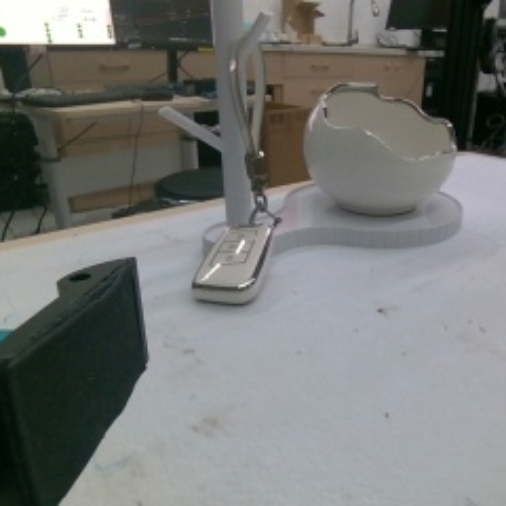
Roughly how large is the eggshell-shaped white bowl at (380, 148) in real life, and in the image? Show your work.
Physical size ≈ 12.4 cm
Edges: (309, 123), (440, 185)
Apparent size = √((440 - 309)² + (185 - 123)²) = 145 px
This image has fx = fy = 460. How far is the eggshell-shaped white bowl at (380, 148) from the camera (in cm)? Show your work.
Depth = focal length · physical size / apparent size = 460 · 12.4 / 145 = 39.3 cm
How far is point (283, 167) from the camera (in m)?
2.38
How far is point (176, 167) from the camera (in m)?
2.04
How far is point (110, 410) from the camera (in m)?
0.07
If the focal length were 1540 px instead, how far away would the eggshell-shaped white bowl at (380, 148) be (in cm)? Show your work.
Depth = focal length · physical size / apparent size = 1540 · 12.4 / 145 = 131.7 cm
